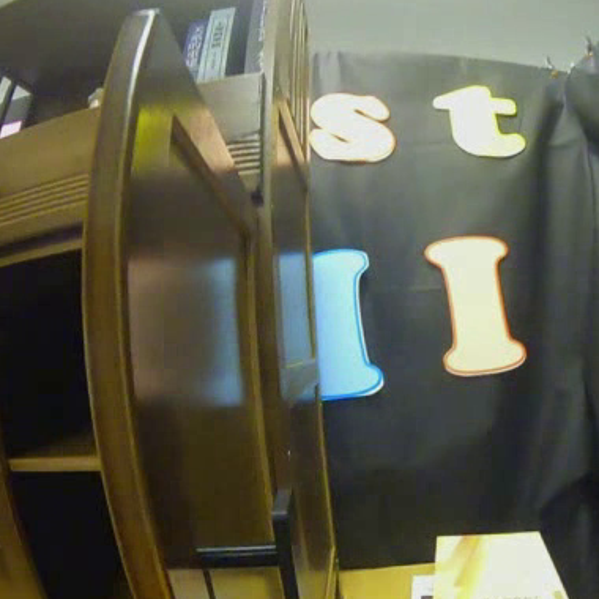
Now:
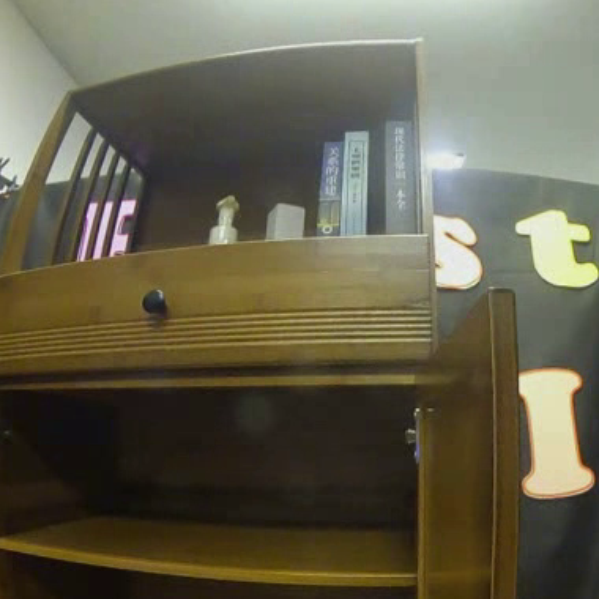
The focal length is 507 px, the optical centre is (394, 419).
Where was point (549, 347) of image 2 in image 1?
[470, 215]
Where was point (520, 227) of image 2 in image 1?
[438, 102]
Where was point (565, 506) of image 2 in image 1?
[492, 384]
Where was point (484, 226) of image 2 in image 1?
[398, 102]
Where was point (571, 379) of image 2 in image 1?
[495, 247]
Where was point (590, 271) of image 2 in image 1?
[516, 142]
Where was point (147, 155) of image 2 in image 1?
[34, 73]
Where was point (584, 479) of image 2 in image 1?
[513, 355]
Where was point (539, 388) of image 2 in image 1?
[458, 256]
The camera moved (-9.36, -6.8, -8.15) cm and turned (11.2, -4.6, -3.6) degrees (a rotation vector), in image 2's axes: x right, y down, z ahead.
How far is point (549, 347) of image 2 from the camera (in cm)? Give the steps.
Match in image 1: (470, 215)
Lens distortion: too large to triangulate
Depth by eye ≈ 109.6 cm
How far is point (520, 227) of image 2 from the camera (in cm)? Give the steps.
Match in image 1: (438, 102)
Lens distortion: too large to triangulate
Depth by eye ≈ 116.8 cm
